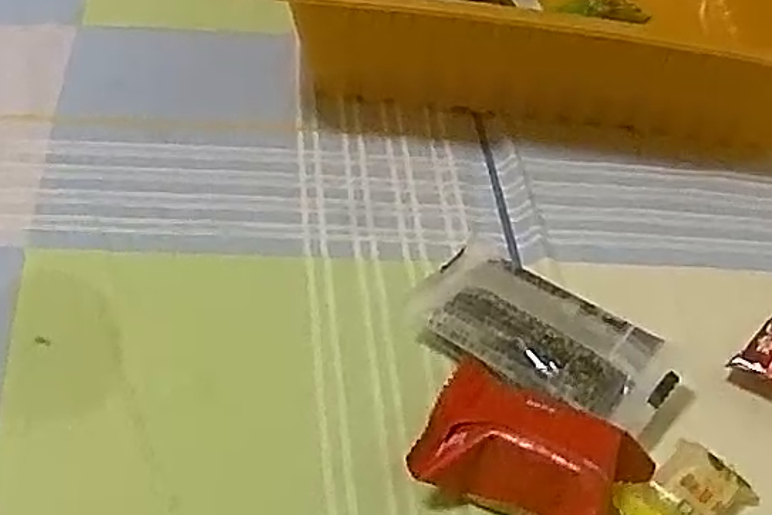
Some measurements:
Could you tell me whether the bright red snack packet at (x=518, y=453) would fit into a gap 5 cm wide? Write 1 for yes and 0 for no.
1
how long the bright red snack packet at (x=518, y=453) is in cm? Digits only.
5.8
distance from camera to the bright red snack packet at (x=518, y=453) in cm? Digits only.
29.8
